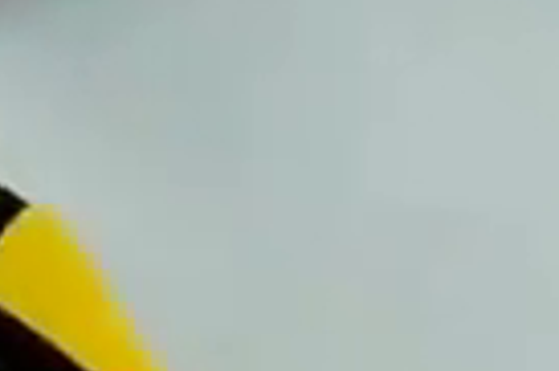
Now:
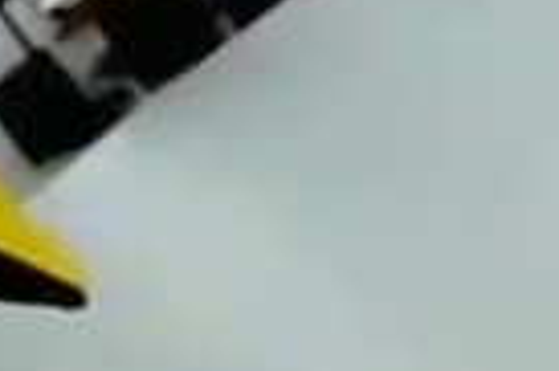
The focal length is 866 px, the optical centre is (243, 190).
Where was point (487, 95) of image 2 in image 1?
[272, 14]
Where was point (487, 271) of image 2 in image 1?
[229, 165]
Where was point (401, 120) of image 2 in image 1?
[190, 30]
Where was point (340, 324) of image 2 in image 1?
[91, 204]
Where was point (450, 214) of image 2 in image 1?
[210, 114]
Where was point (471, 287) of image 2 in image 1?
[211, 178]
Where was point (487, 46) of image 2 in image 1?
out of view
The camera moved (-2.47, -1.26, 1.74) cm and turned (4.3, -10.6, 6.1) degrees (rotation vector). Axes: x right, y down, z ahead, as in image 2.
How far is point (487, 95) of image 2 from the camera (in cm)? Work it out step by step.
Match in image 1: (272, 14)
Lens distortion: too large to triangulate
Depth ≈ 31.7 cm
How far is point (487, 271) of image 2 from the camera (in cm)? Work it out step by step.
Match in image 1: (229, 165)
Lens distortion: too large to triangulate
Depth ≈ 23.3 cm
